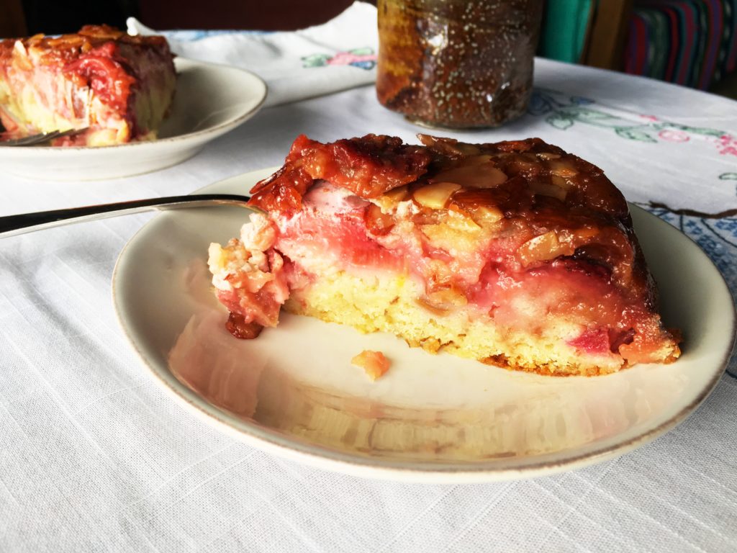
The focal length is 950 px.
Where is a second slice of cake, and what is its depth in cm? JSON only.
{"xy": [449, 253], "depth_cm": 23.7}
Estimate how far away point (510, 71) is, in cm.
30.8
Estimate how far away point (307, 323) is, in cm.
24.7
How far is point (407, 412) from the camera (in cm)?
22.1
